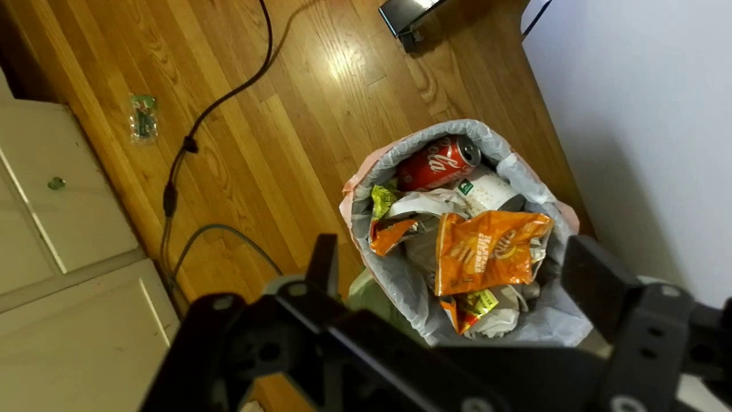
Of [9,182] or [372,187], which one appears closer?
[372,187]

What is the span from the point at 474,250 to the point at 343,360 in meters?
0.502

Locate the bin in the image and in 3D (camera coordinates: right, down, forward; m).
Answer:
(409, 300), at (0.057, 0.134, 0.606)

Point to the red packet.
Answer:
(492, 252)

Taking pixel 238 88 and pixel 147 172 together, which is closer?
pixel 238 88

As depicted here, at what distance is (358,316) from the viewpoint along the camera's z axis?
9.7cm

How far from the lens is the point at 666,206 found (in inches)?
22.44

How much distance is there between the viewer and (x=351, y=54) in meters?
1.067

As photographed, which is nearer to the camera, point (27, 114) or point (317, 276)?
point (317, 276)

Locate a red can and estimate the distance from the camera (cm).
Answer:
(437, 163), 61.1 cm

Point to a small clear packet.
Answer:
(143, 117)

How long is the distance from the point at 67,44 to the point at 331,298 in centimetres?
151.0

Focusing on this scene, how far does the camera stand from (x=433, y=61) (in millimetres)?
1025

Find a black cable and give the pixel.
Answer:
[223, 99]

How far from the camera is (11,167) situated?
1.017 m

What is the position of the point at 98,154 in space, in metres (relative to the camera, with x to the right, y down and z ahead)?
(-0.824, -0.163, 1.275)

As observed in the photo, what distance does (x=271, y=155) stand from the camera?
3.802 ft

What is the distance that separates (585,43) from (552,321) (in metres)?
0.413

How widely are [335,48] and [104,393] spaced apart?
1.016 meters

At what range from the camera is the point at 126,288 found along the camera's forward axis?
1.180 meters

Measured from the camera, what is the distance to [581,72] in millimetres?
684

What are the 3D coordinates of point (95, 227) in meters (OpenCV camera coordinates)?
(-0.762, 0.055, 1.169)
